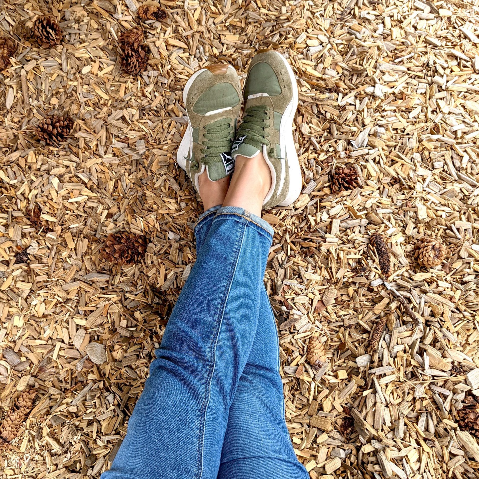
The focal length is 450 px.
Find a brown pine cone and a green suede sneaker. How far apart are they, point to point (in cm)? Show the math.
Brown pine cone: at (125, 248), depth: about 76.6 cm
Green suede sneaker: at (271, 124), depth: about 77.6 cm
Gap in the image plane: about 33.1 cm
Depth gap = 77.6 - 76.6 = 1.0 cm
Total distance = sqrt(gap in the image plane^2 + depth gap^2) = sqrt(33.1^2 + 1.0^2) = 33.1 cm
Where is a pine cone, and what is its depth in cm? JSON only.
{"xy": [382, 253], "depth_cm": 75.4}
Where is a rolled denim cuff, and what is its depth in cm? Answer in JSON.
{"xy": [246, 217], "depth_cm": 64.5}
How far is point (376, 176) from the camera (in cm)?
77.3
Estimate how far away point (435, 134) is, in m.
0.776
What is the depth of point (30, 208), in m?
0.783
